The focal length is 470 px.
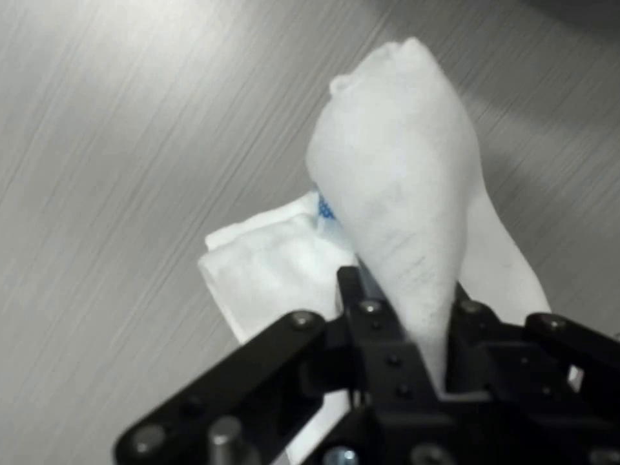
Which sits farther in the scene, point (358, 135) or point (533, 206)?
point (533, 206)

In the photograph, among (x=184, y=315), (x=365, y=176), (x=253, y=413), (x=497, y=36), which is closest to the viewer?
(x=253, y=413)

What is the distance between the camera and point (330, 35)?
23.8 cm

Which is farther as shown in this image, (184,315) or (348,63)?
(184,315)

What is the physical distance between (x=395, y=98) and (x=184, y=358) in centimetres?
22.2

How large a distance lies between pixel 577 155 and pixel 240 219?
0.18m

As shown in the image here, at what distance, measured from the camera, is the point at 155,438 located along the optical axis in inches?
3.32

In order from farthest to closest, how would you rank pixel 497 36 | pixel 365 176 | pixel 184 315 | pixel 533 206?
pixel 184 315
pixel 533 206
pixel 497 36
pixel 365 176

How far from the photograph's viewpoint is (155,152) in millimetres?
261

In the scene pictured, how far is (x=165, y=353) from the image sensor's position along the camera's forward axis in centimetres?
29.5

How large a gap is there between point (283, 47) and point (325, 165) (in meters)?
0.12

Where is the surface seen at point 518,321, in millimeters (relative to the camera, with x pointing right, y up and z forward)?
(73, -31, 167)

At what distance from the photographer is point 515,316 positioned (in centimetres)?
16.7

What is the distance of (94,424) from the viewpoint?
314mm

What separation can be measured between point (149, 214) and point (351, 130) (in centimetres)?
16.9

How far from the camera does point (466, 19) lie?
0.23 metres

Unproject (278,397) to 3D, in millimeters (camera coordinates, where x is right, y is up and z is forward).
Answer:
(-7, -37, 107)

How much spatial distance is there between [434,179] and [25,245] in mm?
254

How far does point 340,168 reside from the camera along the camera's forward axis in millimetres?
144

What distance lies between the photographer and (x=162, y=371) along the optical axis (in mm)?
299

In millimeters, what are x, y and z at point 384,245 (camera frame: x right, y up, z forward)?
(22, -4, 137)

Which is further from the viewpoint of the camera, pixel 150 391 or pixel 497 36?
pixel 150 391

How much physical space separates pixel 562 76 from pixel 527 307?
0.13 meters
